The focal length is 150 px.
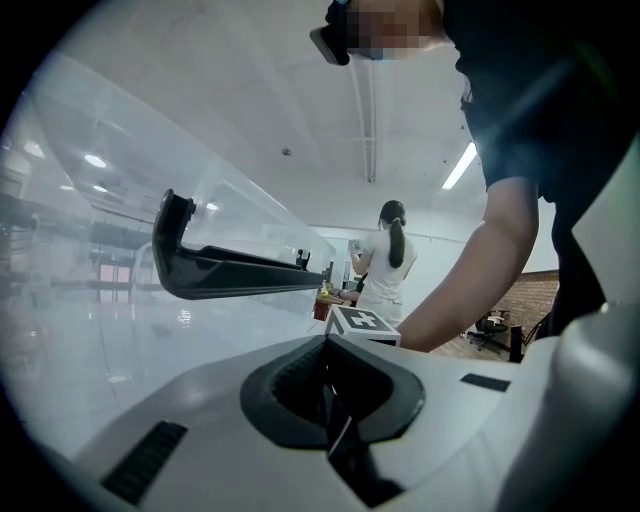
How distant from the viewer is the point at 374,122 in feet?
6.028

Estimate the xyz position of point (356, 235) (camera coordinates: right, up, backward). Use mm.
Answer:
(1288, 795, -5460)

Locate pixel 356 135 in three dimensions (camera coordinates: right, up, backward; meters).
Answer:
(0.666, 2.329, -2.389)

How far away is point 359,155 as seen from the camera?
293.2 centimetres

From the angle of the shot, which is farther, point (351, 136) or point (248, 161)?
point (248, 161)

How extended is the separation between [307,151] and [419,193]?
2.894 m

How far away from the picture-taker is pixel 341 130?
2343 millimetres

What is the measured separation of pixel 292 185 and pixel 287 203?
565 mm

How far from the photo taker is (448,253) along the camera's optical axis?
115.90 inches

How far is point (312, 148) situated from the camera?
286.9 centimetres

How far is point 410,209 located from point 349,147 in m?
2.019

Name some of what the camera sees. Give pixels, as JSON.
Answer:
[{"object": "black handle", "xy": [230, 268]}]

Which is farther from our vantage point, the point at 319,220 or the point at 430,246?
the point at 319,220

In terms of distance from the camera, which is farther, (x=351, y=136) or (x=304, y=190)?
(x=304, y=190)

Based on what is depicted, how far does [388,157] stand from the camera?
8.925ft

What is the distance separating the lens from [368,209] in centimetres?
357.1

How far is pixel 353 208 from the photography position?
367.8 centimetres

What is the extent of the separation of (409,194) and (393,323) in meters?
3.478
